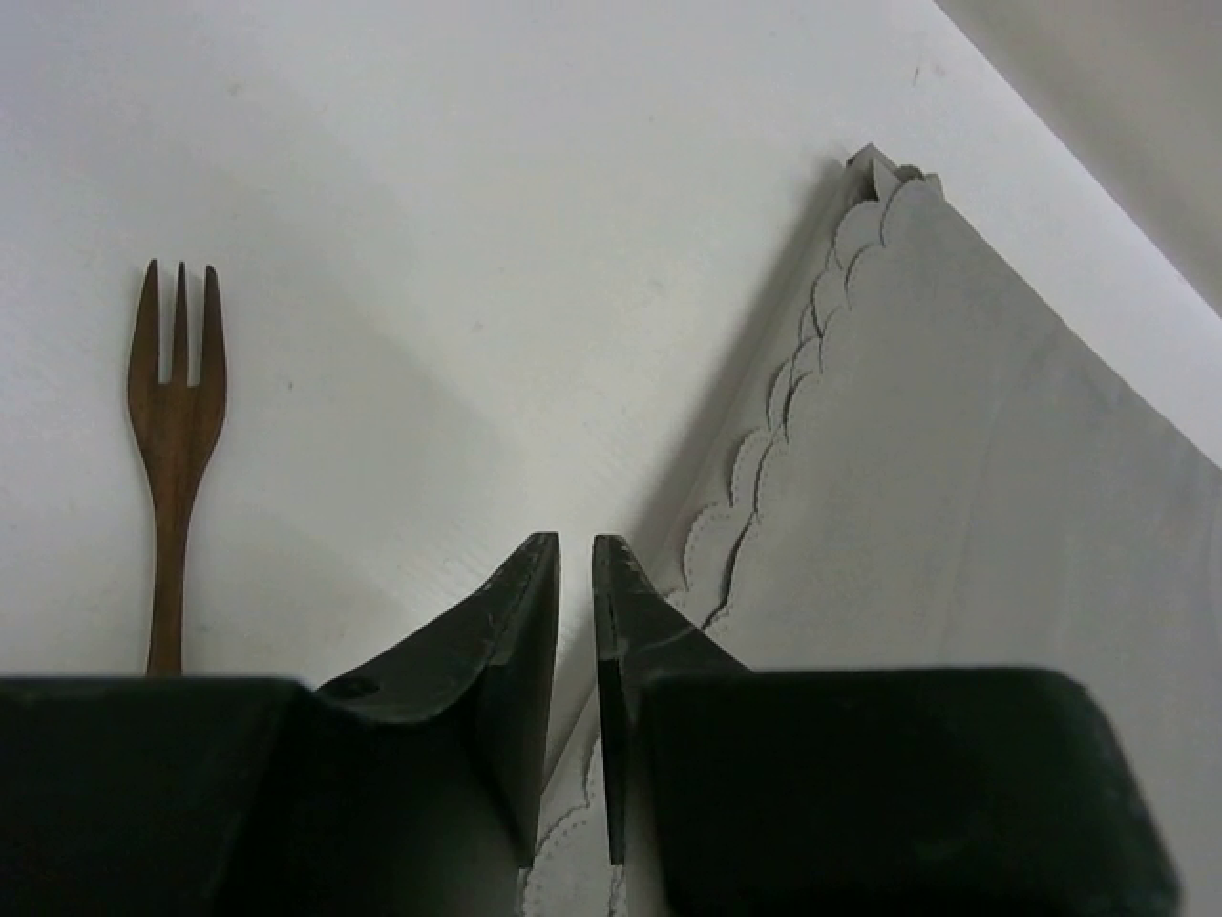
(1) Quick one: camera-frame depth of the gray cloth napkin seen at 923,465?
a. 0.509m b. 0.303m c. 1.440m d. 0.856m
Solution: b.
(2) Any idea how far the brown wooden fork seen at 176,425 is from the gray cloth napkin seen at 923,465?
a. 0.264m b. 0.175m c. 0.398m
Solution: a.
